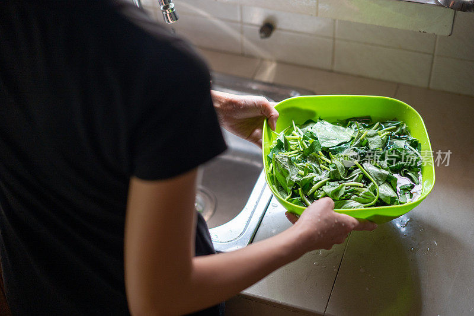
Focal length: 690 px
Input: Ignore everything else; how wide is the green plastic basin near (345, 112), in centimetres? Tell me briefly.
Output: The green plastic basin near (345, 112) is approximately 27.0 cm in width.
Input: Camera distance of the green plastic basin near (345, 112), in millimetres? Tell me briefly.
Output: The green plastic basin near (345, 112) is at a depth of 1116 mm.
